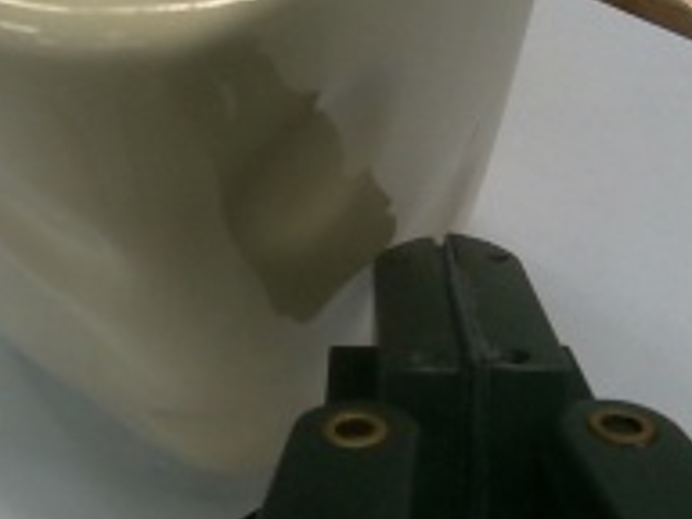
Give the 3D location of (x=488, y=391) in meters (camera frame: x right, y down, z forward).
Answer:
(0.014, 0.013, 0.077)

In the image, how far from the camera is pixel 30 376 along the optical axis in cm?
15.0

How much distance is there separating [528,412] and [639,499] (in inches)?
0.69

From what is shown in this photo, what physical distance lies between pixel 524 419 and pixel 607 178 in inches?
4.50

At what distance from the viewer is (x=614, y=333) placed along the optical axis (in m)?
0.157

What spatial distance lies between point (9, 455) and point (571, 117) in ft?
0.463

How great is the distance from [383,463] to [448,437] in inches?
0.53

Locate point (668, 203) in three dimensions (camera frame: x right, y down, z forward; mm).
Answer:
(73, -13, 174)

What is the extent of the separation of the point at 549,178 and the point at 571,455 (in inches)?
4.67

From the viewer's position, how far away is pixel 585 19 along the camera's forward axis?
0.204 m

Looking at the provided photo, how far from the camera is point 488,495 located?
0.076 meters

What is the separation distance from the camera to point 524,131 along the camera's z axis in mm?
184

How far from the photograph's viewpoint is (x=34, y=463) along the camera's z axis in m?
0.142

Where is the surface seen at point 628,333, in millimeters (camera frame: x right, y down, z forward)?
(57, 15, 157)

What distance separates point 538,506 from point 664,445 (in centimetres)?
1.5

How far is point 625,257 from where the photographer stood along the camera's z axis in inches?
6.55

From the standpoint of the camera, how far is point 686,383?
0.498ft

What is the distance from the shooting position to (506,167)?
0.178 metres
